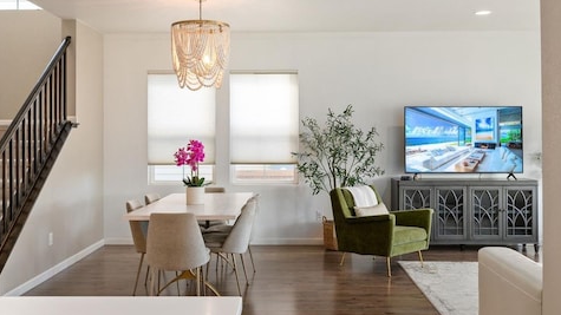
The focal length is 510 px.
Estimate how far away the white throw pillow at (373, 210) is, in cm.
563.7
